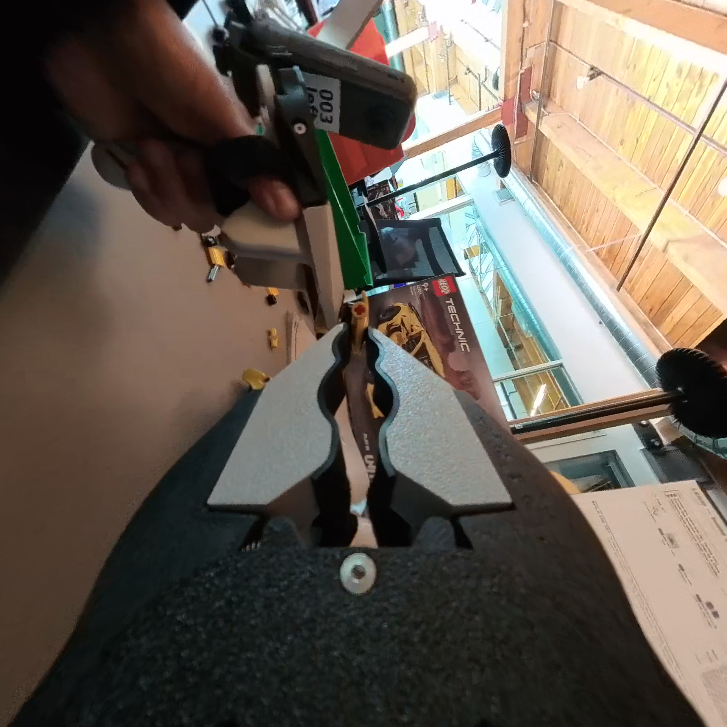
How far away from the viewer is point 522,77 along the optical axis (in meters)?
4.294

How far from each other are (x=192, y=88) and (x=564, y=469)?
14.219ft

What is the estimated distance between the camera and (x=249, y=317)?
33.2 cm

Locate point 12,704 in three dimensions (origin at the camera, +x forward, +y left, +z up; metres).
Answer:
(0.108, 0.125, -0.121)

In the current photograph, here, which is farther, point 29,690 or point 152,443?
point 152,443

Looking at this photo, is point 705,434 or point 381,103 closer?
point 381,103

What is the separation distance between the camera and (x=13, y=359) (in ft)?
0.441

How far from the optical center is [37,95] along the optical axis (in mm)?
152

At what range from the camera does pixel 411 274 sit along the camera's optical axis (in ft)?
4.162

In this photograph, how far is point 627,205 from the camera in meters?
3.149

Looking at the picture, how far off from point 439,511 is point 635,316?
497.2cm

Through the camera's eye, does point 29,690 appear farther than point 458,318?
No

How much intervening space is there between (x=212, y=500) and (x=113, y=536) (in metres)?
0.140

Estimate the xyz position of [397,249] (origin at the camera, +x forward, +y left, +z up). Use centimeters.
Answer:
(135.6, -14.9, 50.7)

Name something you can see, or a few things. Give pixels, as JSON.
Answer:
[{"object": "green bin", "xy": [346, 220]}]

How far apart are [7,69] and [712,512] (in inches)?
34.47

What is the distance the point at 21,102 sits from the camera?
14.5 cm

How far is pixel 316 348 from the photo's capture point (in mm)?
116
